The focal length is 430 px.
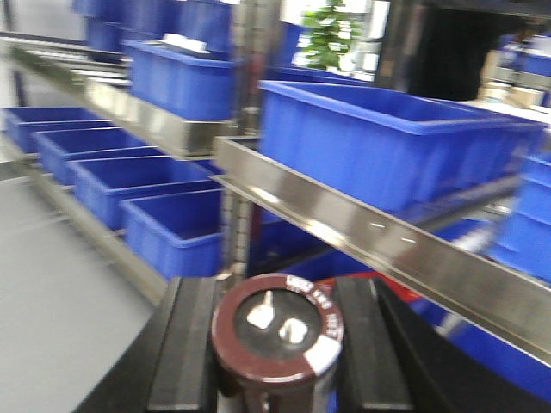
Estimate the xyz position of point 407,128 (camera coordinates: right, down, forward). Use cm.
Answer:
(20.6, -10.0, 66.5)

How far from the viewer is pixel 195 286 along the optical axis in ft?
0.359

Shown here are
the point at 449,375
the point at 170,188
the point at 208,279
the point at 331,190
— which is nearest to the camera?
the point at 449,375

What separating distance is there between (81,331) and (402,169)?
4.498 ft

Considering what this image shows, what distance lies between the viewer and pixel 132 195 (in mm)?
1605

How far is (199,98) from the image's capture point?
3.404 ft

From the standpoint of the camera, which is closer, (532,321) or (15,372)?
(532,321)

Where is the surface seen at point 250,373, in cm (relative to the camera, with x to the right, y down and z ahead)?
(-0.5, 3.6, 8.6)

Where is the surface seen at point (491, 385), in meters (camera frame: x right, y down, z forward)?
(0.036, 0.032, 0.071)

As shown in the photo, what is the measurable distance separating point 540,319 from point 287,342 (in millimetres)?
602

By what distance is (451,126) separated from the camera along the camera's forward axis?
712 millimetres

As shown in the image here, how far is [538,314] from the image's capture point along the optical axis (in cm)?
56.7

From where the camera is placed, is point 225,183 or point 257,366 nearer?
point 257,366

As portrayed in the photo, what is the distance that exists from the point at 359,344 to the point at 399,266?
0.636m

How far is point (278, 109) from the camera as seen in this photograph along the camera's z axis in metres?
0.853

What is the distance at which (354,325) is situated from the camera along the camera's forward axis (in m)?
0.097

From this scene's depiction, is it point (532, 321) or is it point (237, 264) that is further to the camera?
point (237, 264)

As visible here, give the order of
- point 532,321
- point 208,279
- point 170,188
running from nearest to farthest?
point 208,279 → point 532,321 → point 170,188

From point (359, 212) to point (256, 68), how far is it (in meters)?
0.450

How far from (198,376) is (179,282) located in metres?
0.033

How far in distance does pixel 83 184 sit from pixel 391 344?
1.813 metres

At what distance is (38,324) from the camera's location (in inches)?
62.04

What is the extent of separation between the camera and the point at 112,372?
0.285ft
